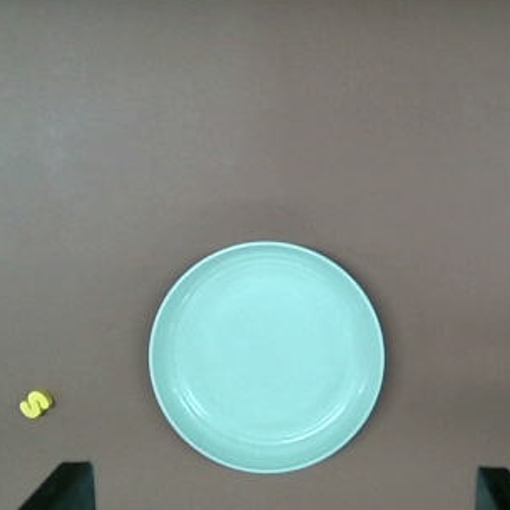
camera range to the pale mint-green round plate	56.6 centimeters
the pale mint-green round plate width (real)	19.8 centimeters
